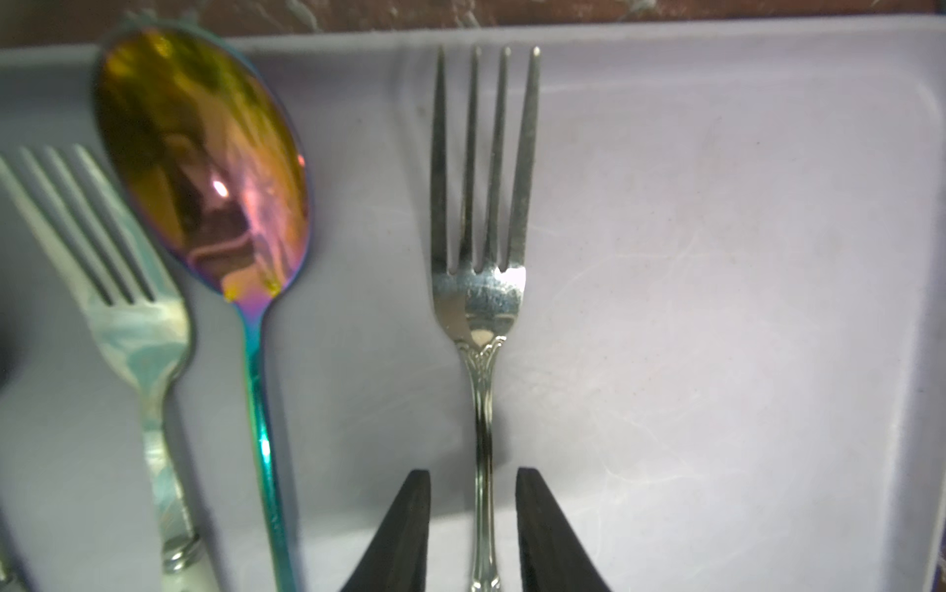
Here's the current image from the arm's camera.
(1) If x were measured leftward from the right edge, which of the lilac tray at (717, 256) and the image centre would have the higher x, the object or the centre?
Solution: the centre
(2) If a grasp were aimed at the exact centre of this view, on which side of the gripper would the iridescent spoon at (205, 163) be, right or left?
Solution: left
